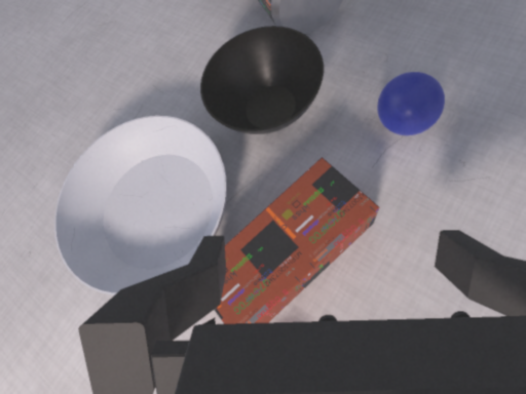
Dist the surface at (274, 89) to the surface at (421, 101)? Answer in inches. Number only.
4.4
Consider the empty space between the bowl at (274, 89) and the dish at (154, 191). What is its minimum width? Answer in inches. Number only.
0.5
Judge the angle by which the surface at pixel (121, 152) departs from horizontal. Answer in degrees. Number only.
50
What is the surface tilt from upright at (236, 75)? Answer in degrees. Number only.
34
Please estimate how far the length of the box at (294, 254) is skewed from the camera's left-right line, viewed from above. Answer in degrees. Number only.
41
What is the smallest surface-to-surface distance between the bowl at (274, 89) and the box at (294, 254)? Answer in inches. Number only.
1.2
